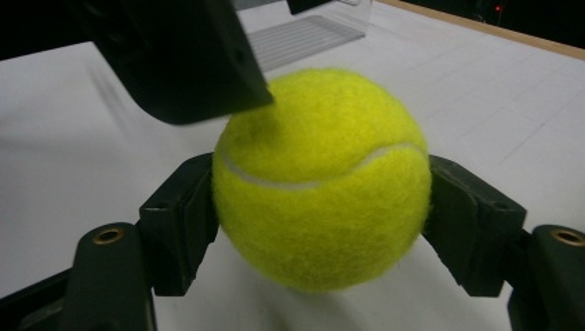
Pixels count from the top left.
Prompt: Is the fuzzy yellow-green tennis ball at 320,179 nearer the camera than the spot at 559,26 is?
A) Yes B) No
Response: A) Yes

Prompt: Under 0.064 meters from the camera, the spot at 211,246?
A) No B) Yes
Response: A) No

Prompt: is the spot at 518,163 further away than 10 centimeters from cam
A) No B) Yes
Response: B) Yes

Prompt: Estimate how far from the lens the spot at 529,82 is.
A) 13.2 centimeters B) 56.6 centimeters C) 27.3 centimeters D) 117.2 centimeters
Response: C) 27.3 centimeters

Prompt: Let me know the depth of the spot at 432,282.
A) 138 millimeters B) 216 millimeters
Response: A) 138 millimeters

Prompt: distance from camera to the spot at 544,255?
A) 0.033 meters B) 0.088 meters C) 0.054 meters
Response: C) 0.054 meters

